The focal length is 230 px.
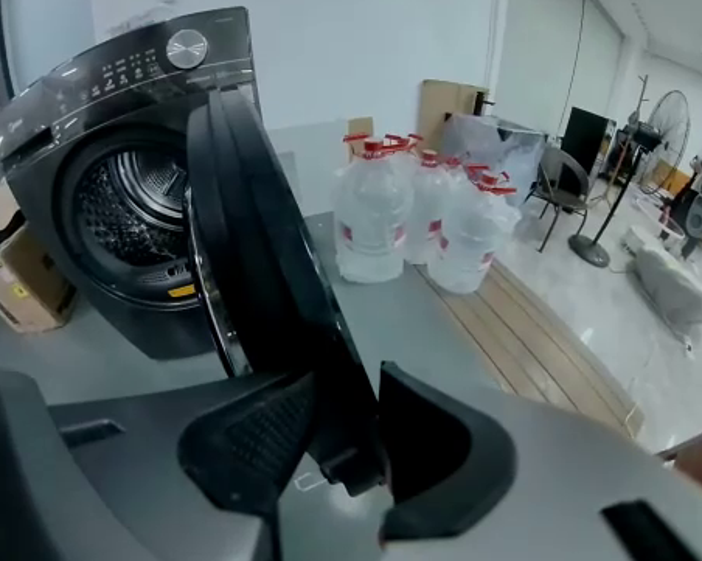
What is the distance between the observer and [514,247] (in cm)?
149.6

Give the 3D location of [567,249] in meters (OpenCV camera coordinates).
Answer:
(1.854, -0.208, 1.548)

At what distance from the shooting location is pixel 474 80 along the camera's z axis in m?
1.180

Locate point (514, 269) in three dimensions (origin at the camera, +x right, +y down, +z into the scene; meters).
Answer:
(1.062, -0.046, 1.329)

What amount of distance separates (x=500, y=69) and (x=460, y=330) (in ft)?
7.159

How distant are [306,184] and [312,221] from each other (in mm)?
212

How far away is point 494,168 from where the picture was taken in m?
1.121

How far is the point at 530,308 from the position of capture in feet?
3.252

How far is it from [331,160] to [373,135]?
35.8 cm

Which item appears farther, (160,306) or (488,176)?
(488,176)

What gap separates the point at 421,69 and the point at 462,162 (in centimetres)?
66.5

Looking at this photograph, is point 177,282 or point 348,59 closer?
point 177,282

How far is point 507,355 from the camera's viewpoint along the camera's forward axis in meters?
0.807

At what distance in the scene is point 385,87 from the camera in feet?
3.552

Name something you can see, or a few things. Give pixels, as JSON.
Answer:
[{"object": "washing machine", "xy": [152, 66]}, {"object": "door", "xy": [260, 268]}]

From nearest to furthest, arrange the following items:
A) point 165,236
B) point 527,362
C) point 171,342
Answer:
point 165,236
point 171,342
point 527,362

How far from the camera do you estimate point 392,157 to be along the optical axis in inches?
26.25

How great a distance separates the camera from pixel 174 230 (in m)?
0.518
